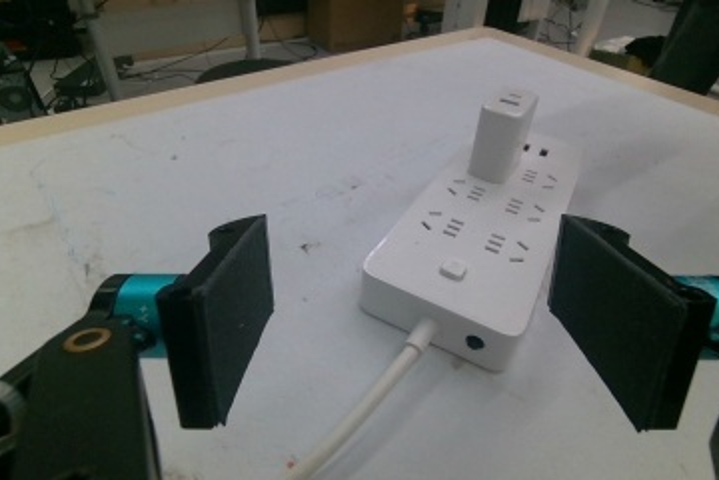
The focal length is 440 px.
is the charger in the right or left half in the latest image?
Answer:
right
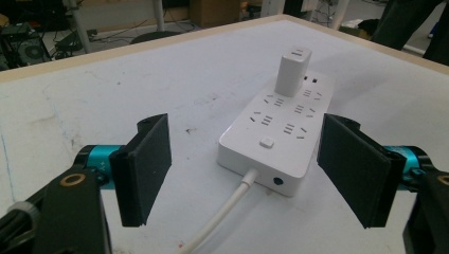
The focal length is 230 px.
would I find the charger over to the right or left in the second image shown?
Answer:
right
